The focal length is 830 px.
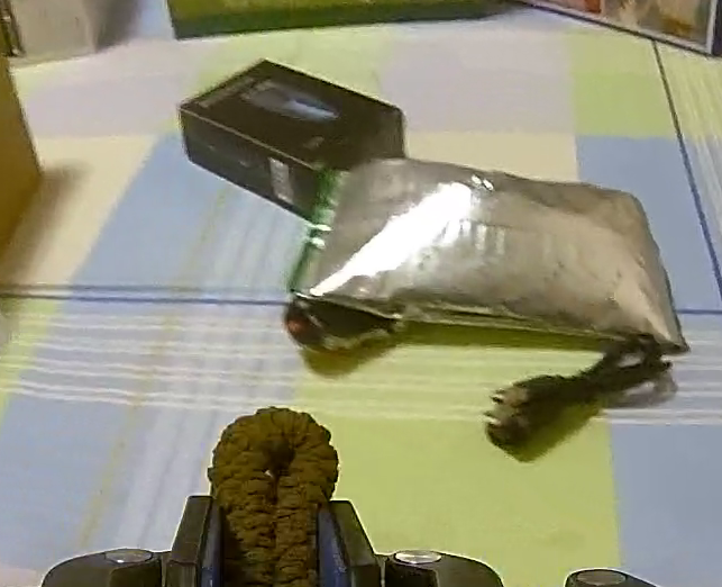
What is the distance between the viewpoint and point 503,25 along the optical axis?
27.47 inches

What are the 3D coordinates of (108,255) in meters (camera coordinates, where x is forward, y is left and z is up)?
(0.494, 0.152, 0.023)

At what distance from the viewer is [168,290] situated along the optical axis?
46.6 cm

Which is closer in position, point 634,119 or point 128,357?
point 128,357

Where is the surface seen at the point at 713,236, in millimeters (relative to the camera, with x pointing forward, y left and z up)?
(474, -213, 35)

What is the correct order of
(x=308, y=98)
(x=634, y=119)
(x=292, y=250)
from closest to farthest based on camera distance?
(x=292, y=250), (x=308, y=98), (x=634, y=119)

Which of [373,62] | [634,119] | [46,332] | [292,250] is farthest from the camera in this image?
[373,62]

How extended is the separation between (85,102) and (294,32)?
19.2 cm

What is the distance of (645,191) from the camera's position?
510 millimetres

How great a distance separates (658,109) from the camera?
58.4 cm

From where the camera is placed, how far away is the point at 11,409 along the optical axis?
1.319ft

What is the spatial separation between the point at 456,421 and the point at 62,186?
13.05 inches

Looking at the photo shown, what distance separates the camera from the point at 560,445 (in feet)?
1.21

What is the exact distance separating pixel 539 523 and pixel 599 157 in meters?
0.28

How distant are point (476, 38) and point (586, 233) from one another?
1.062ft

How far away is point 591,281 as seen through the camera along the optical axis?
1.320 feet

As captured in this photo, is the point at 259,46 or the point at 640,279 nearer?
the point at 640,279

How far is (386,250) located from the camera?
41.2cm

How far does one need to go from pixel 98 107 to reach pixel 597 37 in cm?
41.9

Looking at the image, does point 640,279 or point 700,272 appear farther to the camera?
point 700,272

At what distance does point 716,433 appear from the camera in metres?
0.37

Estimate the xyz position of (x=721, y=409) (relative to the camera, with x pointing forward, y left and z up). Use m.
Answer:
(0.377, -0.175, -0.054)

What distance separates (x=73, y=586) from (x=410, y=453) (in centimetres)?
29.4
